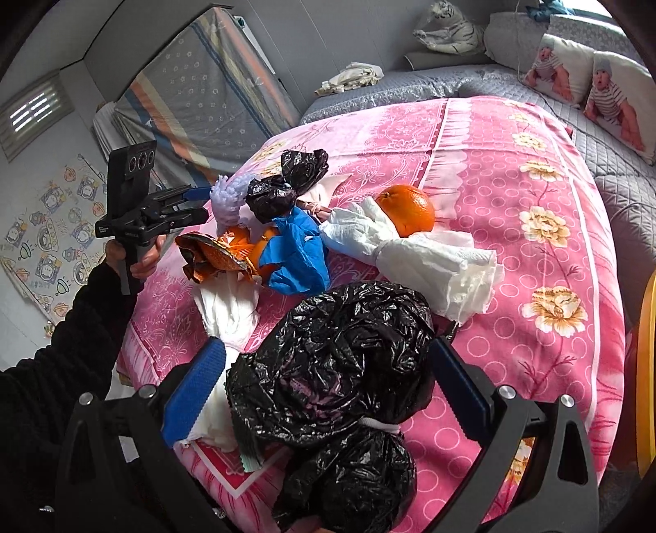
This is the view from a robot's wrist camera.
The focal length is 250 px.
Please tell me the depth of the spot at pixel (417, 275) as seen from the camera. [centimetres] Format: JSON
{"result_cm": 15.1}
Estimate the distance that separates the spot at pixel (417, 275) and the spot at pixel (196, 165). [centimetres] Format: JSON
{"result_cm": 248.3}
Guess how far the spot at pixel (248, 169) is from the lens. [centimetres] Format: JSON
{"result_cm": 55.9}
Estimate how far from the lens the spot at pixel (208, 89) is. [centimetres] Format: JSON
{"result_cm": 147.1}
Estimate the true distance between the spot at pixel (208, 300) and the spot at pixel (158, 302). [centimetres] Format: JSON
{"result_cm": 21.6}
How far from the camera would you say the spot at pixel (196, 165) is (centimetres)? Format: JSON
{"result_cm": 202.6}
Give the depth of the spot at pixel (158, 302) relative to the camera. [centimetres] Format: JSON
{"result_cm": 34.0}
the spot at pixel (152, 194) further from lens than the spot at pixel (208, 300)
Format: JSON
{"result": true}
